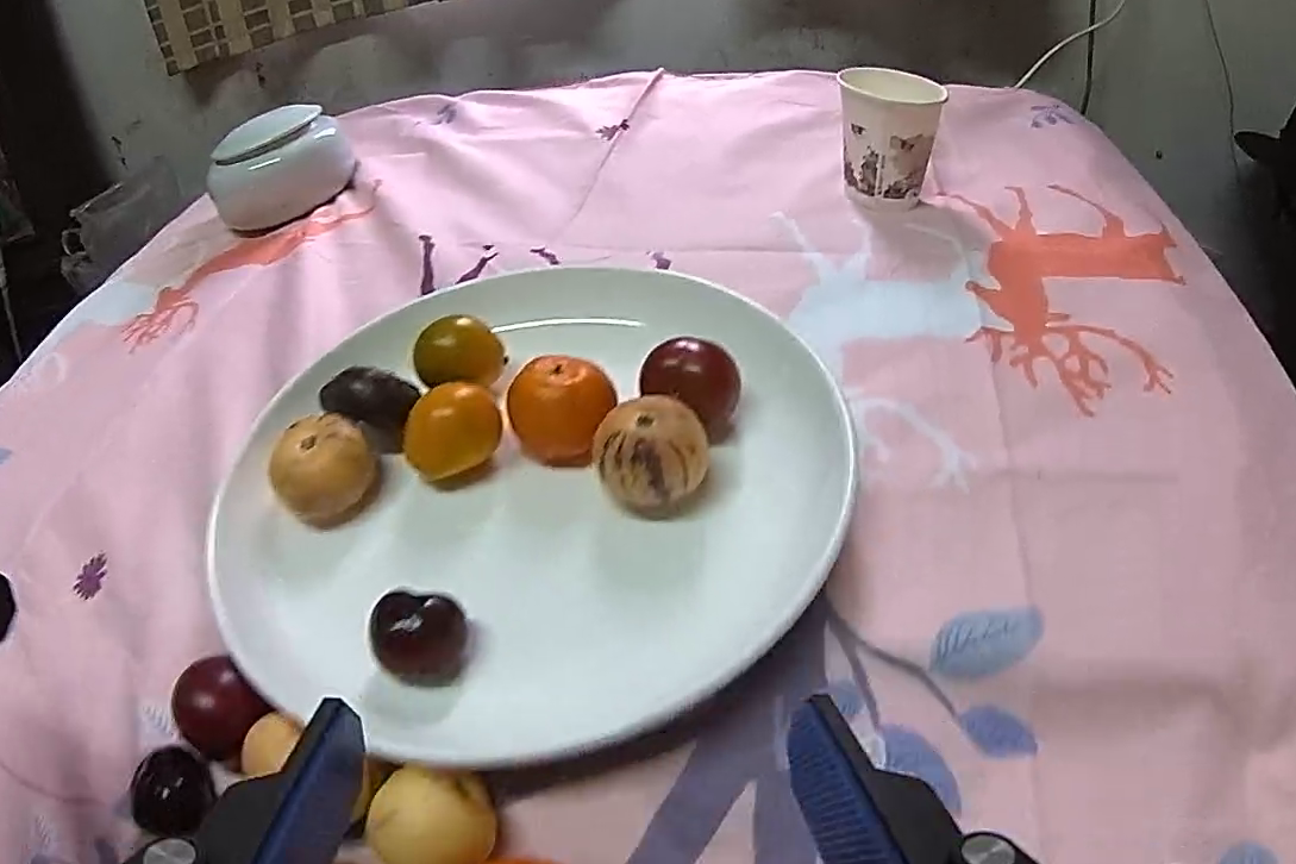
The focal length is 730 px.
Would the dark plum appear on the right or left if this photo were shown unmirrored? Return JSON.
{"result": "left"}

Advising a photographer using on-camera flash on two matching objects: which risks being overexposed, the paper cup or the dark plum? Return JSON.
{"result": "the dark plum"}

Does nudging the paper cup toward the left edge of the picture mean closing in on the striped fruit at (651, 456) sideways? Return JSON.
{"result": "yes"}

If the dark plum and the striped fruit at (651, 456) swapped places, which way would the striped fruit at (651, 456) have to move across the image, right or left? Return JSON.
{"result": "left"}

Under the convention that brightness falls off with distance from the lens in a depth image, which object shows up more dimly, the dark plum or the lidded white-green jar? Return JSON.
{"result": "the lidded white-green jar"}

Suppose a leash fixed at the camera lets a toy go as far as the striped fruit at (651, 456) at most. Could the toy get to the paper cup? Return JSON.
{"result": "no"}

